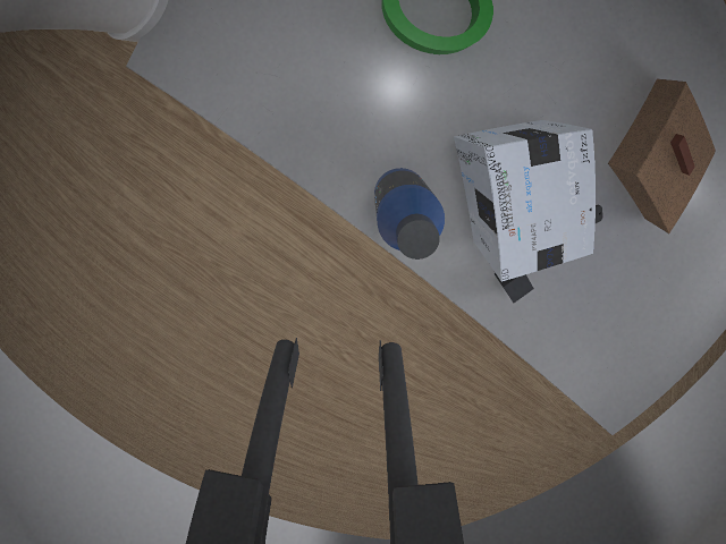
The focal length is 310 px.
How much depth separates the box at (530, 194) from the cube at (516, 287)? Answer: 4.5 inches.
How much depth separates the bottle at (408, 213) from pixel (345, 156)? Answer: 3.1 inches.
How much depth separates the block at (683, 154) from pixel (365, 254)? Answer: 40.5 inches.
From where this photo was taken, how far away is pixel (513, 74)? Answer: Somewhere near 9.7 inches.
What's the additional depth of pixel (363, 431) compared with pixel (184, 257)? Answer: Roughly 25.6 inches farther from the camera.
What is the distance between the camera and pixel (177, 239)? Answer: I'd estimate 47.0 inches.
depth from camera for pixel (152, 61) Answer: 9.1 inches or so.
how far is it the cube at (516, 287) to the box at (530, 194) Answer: It comes to 5.8 inches.
